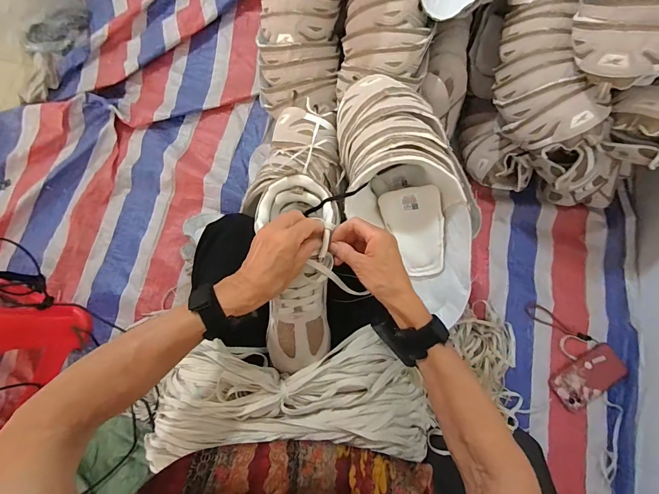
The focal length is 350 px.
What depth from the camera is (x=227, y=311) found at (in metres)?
0.35

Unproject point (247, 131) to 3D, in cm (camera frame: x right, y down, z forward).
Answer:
(-21.1, -29.8, 89.7)

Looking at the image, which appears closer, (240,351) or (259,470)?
(259,470)

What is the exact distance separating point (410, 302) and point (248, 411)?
227 mm

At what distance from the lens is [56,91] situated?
864 mm

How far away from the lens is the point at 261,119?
2.960ft

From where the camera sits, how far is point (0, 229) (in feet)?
2.63

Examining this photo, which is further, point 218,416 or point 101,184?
point 101,184

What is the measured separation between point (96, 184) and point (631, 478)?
1.30 metres

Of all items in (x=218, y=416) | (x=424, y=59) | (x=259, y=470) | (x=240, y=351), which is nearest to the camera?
(x=259, y=470)

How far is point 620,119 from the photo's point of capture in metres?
0.59

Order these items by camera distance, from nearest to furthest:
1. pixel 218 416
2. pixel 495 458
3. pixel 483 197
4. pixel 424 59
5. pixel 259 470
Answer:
pixel 495 458, pixel 259 470, pixel 218 416, pixel 424 59, pixel 483 197

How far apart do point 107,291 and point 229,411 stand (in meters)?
0.55

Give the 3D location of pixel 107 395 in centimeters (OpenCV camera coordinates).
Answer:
(-19.2, 12.8, 30.2)

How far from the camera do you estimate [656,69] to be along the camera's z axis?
50.2 cm

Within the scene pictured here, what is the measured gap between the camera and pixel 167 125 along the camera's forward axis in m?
0.90

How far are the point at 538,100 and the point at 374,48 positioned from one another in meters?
0.30

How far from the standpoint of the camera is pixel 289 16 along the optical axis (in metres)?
0.66

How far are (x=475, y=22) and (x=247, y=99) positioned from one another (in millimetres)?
560

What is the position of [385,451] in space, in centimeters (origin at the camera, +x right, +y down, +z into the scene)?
(6.6, 23.9, 40.9)

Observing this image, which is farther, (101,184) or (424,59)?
(101,184)

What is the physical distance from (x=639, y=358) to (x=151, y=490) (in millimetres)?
910

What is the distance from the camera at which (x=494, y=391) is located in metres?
0.73
